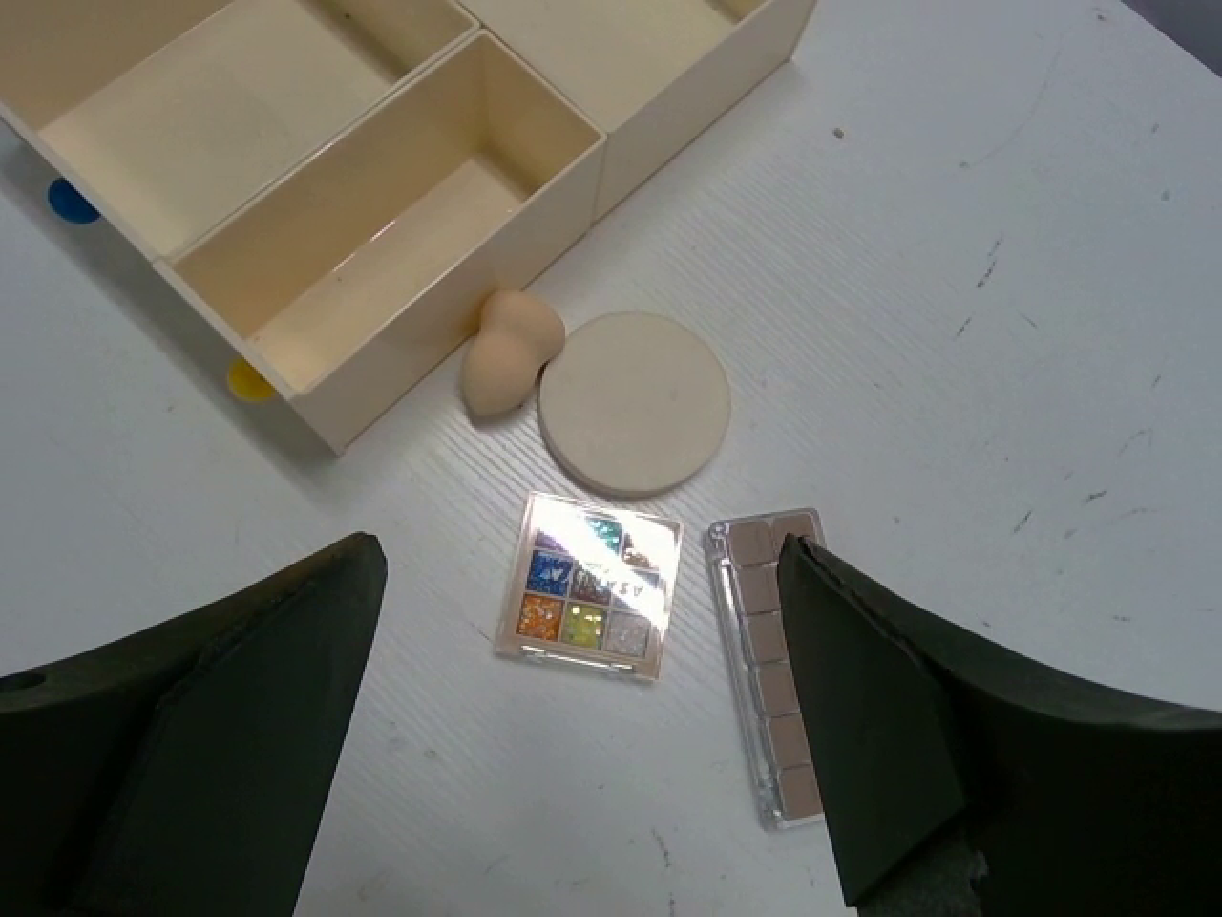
Please provide the camera-relative position of the beige sponge as an (x, y, z) triple in cm, using the convention x right, y up, z forward. Answer: (-3.9, 5.8, 32.4)
Report the vector from the camera to the multicoloured palette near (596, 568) as three numbers in cm, with axes x right, y up, z forward. Answer: (-0.7, -4.3, 32.9)
